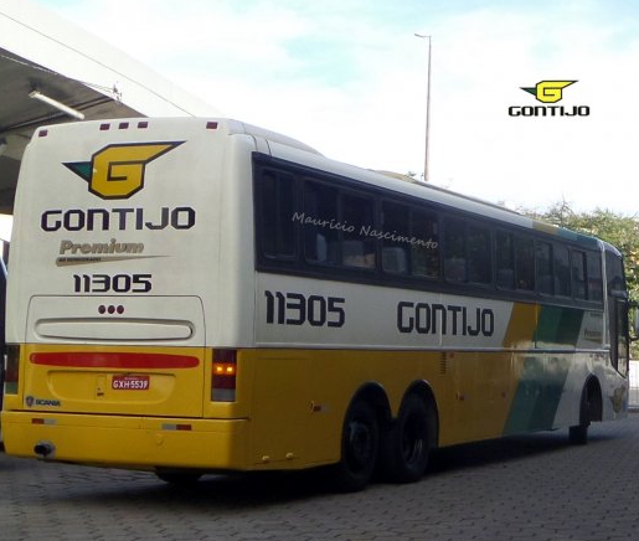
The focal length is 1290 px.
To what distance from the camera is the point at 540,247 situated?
57.0 ft

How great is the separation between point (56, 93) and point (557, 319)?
14.1m

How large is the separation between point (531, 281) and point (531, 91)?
10.4 m

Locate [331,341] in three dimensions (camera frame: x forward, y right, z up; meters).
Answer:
(11.85, 0.11, -0.66)

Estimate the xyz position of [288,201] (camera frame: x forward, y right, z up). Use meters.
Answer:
(11.35, -0.27, 0.61)

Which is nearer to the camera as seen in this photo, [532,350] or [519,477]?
[519,477]

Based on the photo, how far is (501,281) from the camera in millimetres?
15904

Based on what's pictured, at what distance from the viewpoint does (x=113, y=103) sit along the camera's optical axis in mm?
28420

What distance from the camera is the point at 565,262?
18.5 metres

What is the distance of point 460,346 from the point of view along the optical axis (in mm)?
14738

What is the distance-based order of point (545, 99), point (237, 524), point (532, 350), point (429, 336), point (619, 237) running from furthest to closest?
point (619, 237), point (545, 99), point (532, 350), point (429, 336), point (237, 524)

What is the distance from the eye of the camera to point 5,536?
9.18 meters

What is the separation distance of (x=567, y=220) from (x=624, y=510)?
165ft

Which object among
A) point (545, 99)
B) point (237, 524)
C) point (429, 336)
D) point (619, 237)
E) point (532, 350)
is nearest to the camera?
point (237, 524)

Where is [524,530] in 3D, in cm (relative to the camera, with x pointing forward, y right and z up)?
(977, 155, -197)

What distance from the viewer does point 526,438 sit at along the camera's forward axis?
21155 mm

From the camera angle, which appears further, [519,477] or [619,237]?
[619,237]

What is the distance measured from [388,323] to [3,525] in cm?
466

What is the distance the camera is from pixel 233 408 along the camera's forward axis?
34.1 ft

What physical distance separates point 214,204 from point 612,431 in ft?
47.1

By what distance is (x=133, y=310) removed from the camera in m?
10.8

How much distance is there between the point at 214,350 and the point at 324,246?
186cm

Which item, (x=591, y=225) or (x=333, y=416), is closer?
(x=333, y=416)
